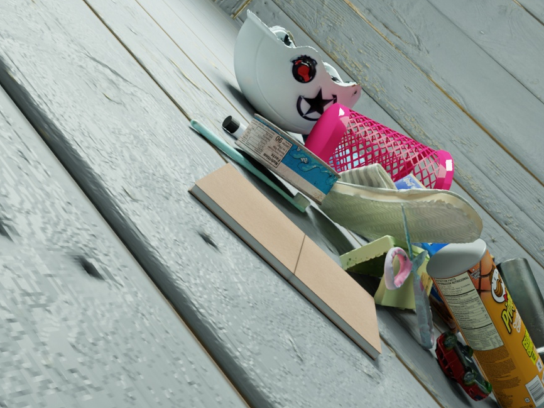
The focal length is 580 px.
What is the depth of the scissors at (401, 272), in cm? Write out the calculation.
Opposite edges: (401, 204), (431, 349)
Real span across the view ≈ 16.3 cm
Span in the image = √((431 - 401)² + (349 - 204)²) = 148 px
Distance = focal length · real span / span in the image = 580 · 16.3 / 148 = 63.9 cm
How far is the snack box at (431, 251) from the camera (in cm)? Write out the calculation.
Opposite edges: (409, 174), (456, 332)
Real span across the view ≈ 25.4 cm
Span in the image = √((456 - 409)² + (332 - 174)²) = 165 px
Distance = focal length · real span / span in the image = 580 · 25.4 / 165 = 89.3 cm
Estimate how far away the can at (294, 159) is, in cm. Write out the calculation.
Opposite edges: (246, 129), (330, 189)
Real span across the view ≈ 12.8 cm
Span in the image = √((330 - 246)² + (189 - 129)²) = 103 px
Distance = focal length · real span / span in the image = 580 · 12.8 / 103 = 72.1 cm
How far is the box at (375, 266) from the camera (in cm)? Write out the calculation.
Opposite edges: (356, 248), (414, 310)
Real span across the view ≈ 10.5 cm
Span in the image = √((414 - 356)² + (310 - 248)²) = 85 px
Distance = focal length · real span / span in the image = 580 · 10.5 / 85 = 71.6 cm
